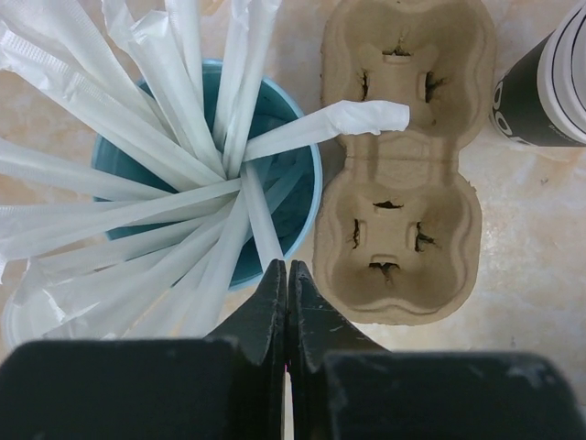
Say the depth of the spot at pixel (42,113).
=> around 33.6 cm
How far off is the spot at pixel (340,71) from whoever took this picture?
=> around 24.8 cm
How far apart are the spot at pixel (178,228) and the spot at pixel (404,137) in real space, point to point?
=> around 15.0 cm
